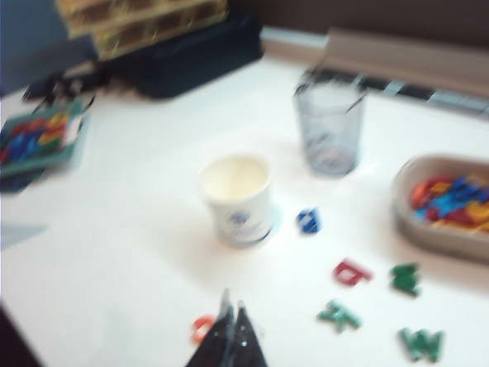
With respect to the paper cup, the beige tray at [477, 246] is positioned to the right in the frame.
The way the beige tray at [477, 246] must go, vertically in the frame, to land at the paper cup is up.
